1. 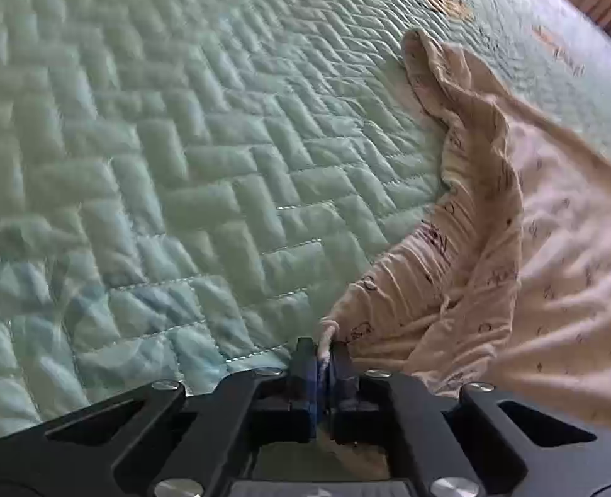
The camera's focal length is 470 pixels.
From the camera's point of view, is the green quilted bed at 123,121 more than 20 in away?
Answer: No.
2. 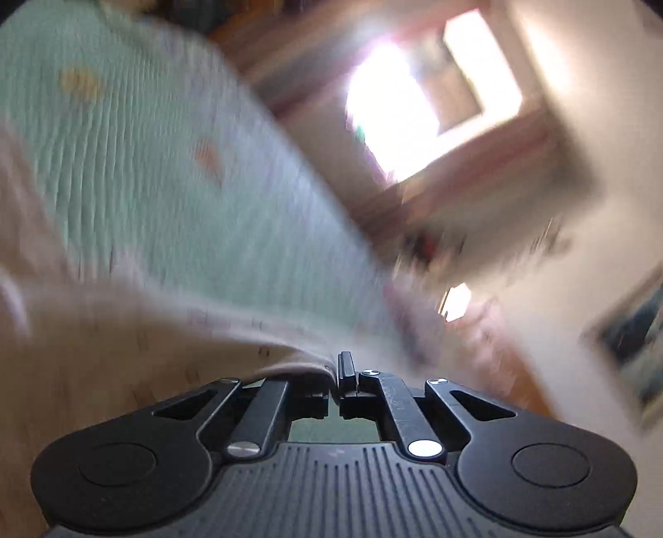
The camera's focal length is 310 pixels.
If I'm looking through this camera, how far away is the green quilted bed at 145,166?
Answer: Its depth is about 13.2 in.
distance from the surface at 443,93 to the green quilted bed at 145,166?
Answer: Straight line: 118.1 in.
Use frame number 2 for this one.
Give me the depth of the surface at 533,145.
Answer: Roughly 84.7 in.
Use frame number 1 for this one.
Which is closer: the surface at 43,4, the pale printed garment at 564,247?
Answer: The surface at 43,4 sits closer.
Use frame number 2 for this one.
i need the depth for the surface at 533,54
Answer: Close to 62.8 in.
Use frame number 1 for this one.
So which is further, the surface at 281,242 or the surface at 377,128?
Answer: The surface at 377,128, it's more distant.
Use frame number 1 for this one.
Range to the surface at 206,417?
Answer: Approximately 3.3 in.
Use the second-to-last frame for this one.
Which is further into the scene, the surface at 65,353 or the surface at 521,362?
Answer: That's the surface at 521,362.
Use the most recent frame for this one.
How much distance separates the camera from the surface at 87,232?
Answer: Roughly 8.5 in.
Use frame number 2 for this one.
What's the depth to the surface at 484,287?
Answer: 86.0 in.
